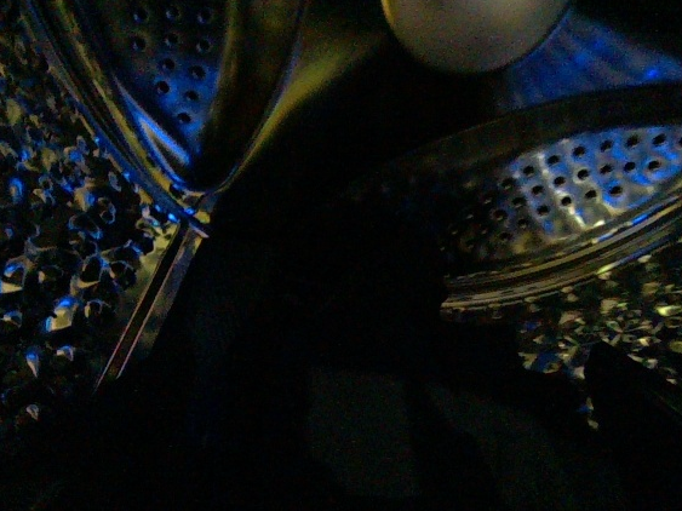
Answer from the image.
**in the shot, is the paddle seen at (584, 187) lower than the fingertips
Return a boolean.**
false

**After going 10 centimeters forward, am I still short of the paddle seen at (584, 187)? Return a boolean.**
true

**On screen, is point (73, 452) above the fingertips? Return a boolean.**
false

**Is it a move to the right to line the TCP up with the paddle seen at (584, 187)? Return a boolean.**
true

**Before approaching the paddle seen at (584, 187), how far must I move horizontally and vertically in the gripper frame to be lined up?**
right: 17.6 centimeters / down: 6.4 centimeters

